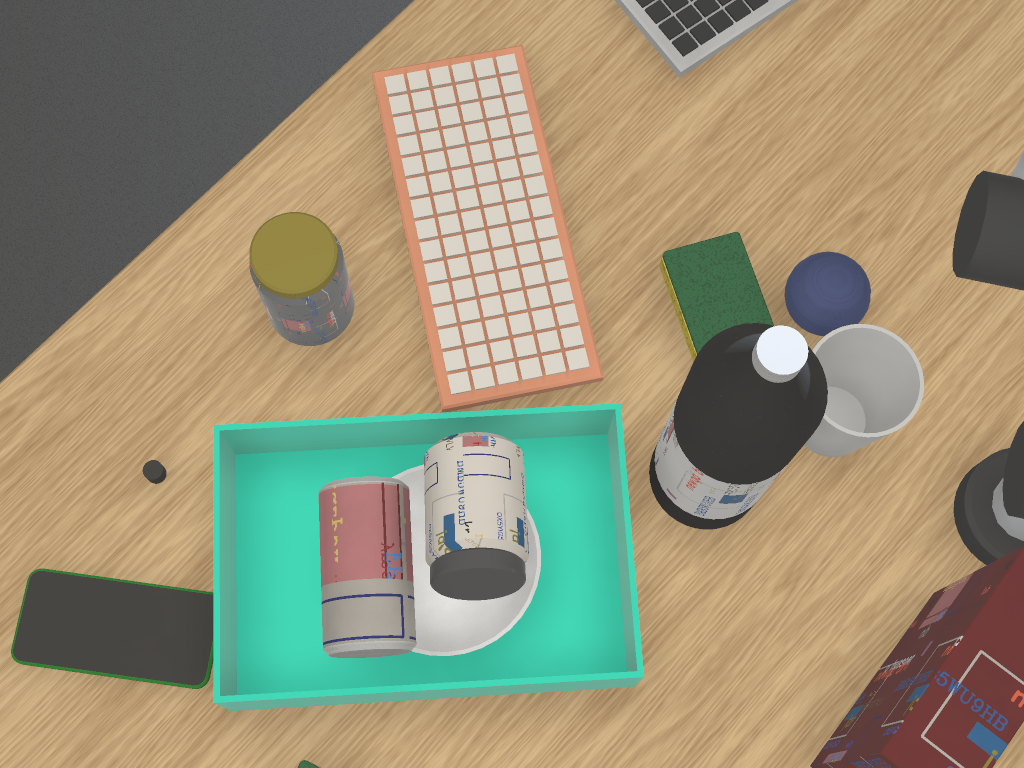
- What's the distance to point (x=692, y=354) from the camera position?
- 1162 millimetres
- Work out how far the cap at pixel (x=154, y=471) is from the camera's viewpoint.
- 1120 millimetres
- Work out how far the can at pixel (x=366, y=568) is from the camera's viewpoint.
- 1019 millimetres
